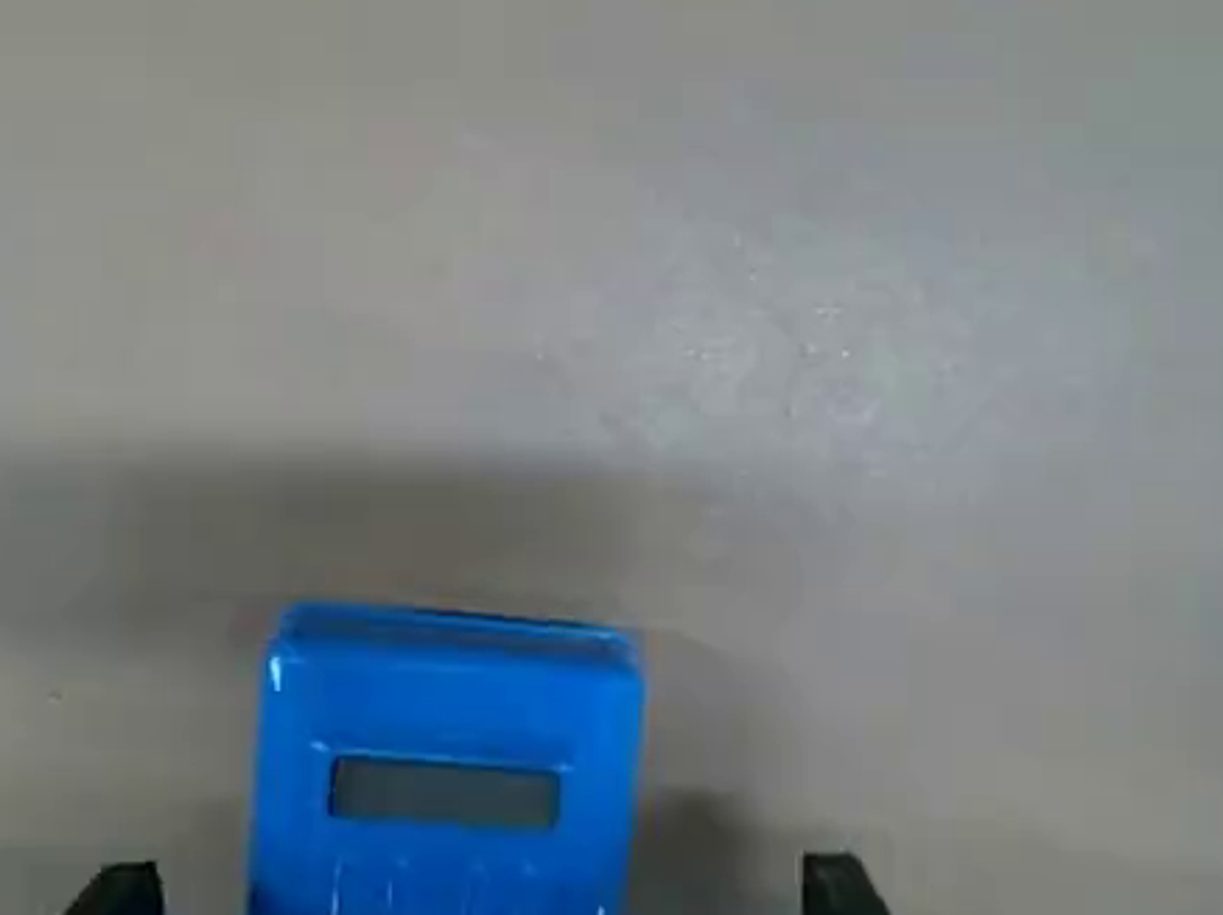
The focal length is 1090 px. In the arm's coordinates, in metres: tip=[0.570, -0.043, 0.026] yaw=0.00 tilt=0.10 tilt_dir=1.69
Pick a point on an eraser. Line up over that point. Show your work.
Eraser: at (449, 860)
Spot straight below the gripper: (492, 865)
Gap right in the picture ~ -0.005 m
Gap up in the picture ~ 0.005 m
Picture right, in the arm's axes = (cos(yaw), sin(yaw)) = (cos(0.00), sin(0.00)) = (1.000, 0.000)
Picture up, in the arm's axes = (-sin(yaw), cos(yaw)) = (0.000, 1.000)
Move = gap right * picture right + gap up * picture up = -0.005 * (1.000, 0.000) + 0.005 * (0.000, 1.000) = (-0.005, 0.005) m
Goal = tip + move = (0.570, -0.043) + (-0.005, 0.005) = (0.565, -0.038) m
Distance to move = sqrt((-0.005)**2 + 0.005**2) = 0.007 m
Already lined up (within 0.02 m)? 0.007 < 0.02, so yes
